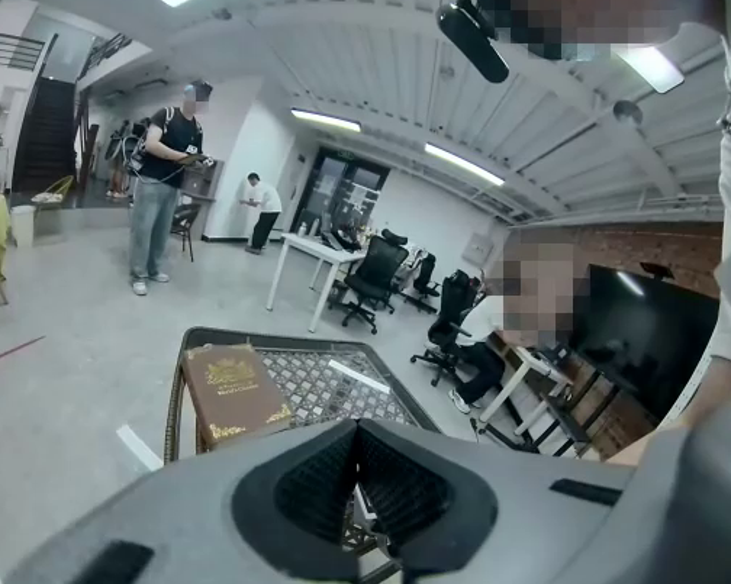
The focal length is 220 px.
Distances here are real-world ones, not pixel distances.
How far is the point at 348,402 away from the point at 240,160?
388.9 centimetres

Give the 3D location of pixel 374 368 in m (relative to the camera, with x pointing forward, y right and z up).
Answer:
(0.701, 0.033, -0.255)

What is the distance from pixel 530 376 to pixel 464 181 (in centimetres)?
334.4

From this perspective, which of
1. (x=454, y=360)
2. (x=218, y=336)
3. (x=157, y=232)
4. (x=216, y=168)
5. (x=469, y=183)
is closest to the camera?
(x=218, y=336)

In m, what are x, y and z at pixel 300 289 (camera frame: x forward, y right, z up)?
(2.860, -0.860, 0.046)

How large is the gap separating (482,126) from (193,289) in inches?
146.26

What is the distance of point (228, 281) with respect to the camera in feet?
7.15

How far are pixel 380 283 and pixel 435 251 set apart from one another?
2478 millimetres

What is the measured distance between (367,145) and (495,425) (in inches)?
206.54

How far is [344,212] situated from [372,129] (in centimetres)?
185.3

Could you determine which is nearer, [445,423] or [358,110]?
[445,423]

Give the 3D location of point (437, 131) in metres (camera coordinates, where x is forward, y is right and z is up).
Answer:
(2.860, 1.072, 2.410)

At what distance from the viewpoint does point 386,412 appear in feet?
1.75

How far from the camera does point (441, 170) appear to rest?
369.6cm

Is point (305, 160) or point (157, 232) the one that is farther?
point (305, 160)

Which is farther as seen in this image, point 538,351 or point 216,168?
point 216,168

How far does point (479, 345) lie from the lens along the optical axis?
70.89 inches

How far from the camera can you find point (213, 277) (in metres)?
2.12

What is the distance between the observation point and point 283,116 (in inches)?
127.75

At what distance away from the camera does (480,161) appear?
9.493 ft

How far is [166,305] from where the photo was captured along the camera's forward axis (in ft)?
4.50

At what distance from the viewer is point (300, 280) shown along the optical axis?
10.336 feet

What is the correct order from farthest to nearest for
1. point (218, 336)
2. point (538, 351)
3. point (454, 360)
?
point (454, 360) → point (538, 351) → point (218, 336)
